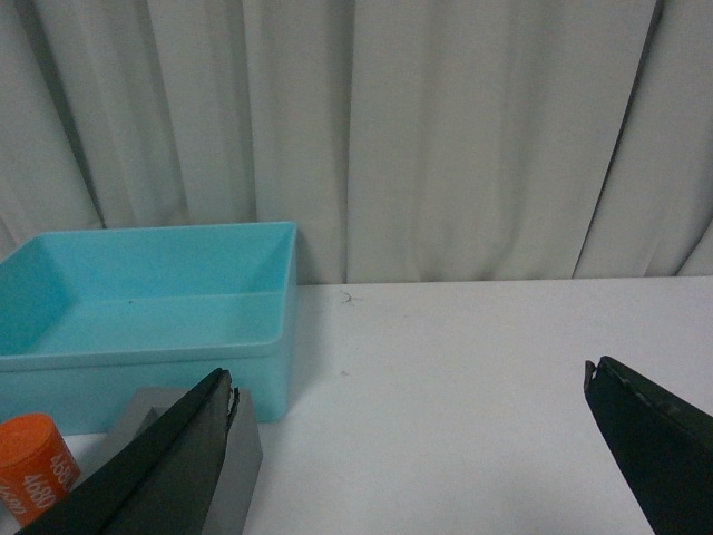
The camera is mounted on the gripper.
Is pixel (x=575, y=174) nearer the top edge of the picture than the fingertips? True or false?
True.
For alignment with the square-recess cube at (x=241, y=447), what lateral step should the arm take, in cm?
Probably 9.4 centimetres to the left.
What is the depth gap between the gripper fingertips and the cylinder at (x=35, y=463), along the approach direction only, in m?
I'd say 0.116 metres.
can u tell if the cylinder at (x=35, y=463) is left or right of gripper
Going by the photo, left.
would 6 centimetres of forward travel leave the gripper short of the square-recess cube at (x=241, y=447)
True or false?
true
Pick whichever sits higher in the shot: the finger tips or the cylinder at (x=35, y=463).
In the shot, the finger tips appear higher than the cylinder at (x=35, y=463).
